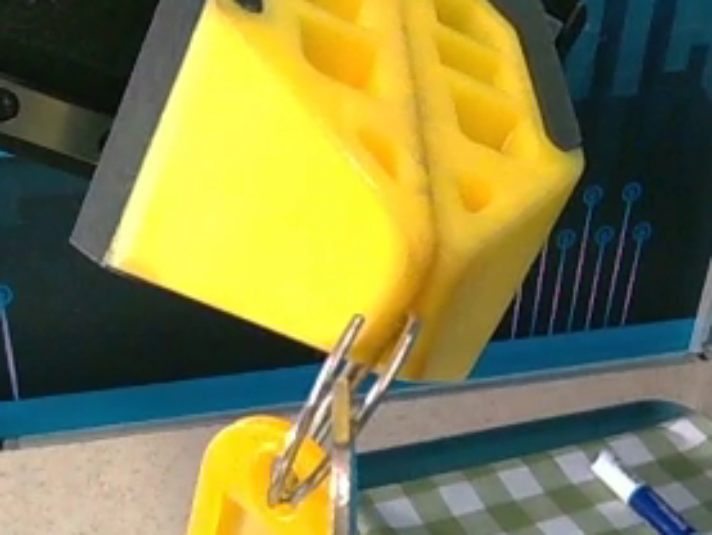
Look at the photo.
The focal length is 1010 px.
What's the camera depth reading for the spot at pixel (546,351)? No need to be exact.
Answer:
909 millimeters from the camera.
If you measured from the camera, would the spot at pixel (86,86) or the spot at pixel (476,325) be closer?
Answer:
The spot at pixel (476,325) is in front.
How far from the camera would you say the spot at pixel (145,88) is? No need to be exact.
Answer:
Estimated at 127 millimeters.
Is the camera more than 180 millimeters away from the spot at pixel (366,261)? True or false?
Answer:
false
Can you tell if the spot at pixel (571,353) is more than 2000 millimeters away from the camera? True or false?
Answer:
false
